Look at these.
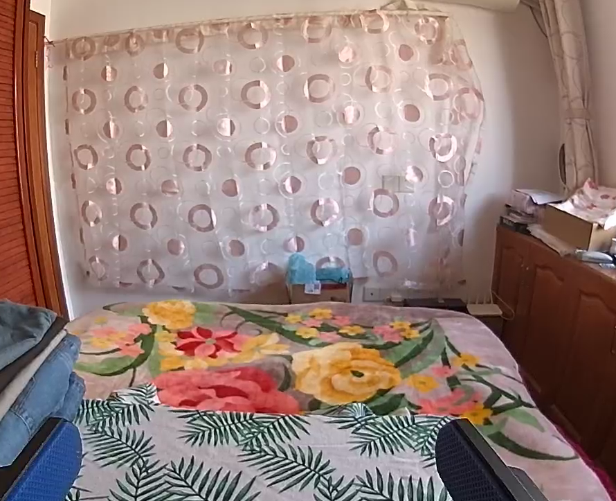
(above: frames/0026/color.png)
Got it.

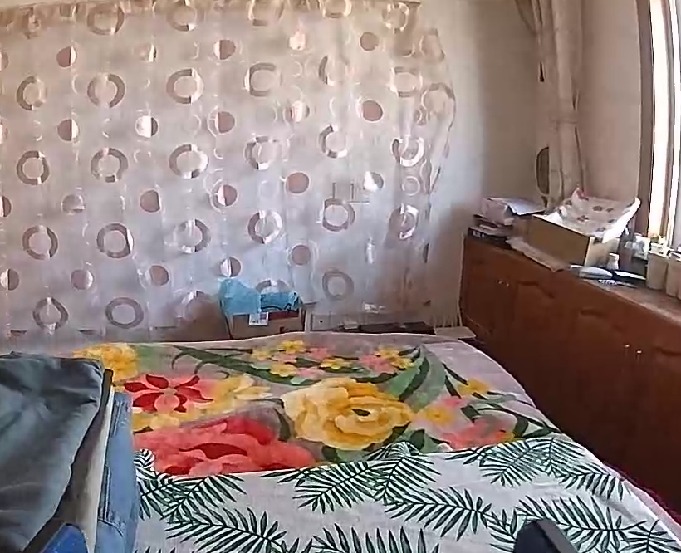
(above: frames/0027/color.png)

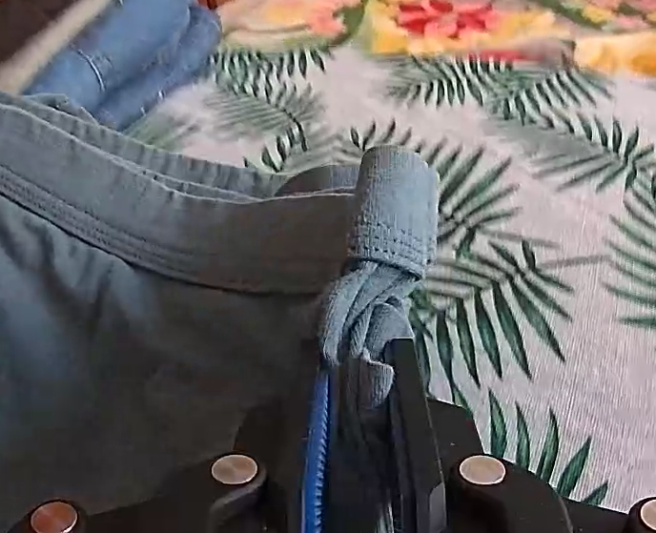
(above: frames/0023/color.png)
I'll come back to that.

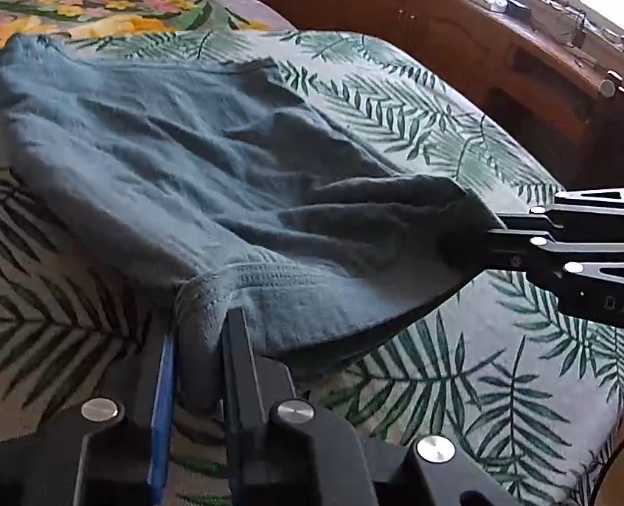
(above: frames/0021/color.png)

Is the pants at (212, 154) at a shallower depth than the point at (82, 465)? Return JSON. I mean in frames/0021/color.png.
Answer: {"value": false}
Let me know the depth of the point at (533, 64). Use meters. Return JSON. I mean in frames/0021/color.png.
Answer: {"value_m": 1.17}
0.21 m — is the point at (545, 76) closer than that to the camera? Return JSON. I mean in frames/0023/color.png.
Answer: {"value": false}
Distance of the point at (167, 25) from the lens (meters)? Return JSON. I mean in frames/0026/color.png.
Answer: {"value_m": 2.08}
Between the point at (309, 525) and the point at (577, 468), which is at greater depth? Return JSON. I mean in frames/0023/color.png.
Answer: {"value": "point at (577, 468)"}
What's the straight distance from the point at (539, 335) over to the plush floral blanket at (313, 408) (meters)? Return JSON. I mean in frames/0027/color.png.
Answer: {"value_m": 1.14}
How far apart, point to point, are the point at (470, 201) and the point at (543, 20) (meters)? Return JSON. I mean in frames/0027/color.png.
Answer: {"value_m": 0.97}
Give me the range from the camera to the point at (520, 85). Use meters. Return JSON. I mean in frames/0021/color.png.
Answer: {"value_m": 1.22}
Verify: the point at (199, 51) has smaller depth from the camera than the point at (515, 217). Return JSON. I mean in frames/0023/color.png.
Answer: {"value": false}
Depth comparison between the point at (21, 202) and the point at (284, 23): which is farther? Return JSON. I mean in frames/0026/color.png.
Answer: {"value": "point at (284, 23)"}
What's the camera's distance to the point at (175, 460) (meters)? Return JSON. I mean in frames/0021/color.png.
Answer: {"value_m": 0.15}
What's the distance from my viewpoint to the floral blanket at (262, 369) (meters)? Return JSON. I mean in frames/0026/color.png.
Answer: {"value_m": 1.29}
